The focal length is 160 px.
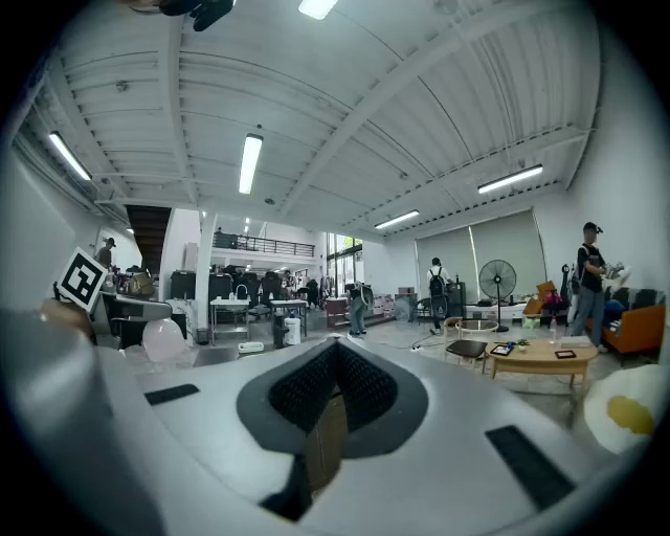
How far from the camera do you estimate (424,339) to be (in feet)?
9.654

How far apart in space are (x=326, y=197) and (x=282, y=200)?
40.95 inches

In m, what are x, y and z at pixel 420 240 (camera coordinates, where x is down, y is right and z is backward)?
(-0.803, 2.909, -5.091)

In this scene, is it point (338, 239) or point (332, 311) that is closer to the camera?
point (332, 311)

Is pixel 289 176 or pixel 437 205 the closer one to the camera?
pixel 289 176

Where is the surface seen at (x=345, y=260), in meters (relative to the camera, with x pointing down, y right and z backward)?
(-0.142, 0.415, -6.786)

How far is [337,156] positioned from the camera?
2193mm

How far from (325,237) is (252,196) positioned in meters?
4.082

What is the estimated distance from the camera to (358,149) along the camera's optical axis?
2.042m

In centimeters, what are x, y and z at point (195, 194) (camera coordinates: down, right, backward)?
(-150.5, -306.4, -260.0)

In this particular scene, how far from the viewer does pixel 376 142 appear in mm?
1903

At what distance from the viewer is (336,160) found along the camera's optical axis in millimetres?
2292

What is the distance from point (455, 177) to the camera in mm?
2265

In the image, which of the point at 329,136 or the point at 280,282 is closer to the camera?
the point at 329,136

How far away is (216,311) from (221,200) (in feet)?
8.510

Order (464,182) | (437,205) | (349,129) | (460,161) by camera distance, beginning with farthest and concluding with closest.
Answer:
(437,205) > (464,182) > (460,161) > (349,129)

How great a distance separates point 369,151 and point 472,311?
15.061 ft

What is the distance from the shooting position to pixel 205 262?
9.406ft

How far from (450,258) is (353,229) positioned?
3277 mm

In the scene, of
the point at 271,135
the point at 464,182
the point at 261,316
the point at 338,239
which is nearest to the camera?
the point at 271,135

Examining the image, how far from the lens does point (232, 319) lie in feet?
11.286

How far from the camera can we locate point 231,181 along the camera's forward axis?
256.4 centimetres

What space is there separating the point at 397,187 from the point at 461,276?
10.746ft
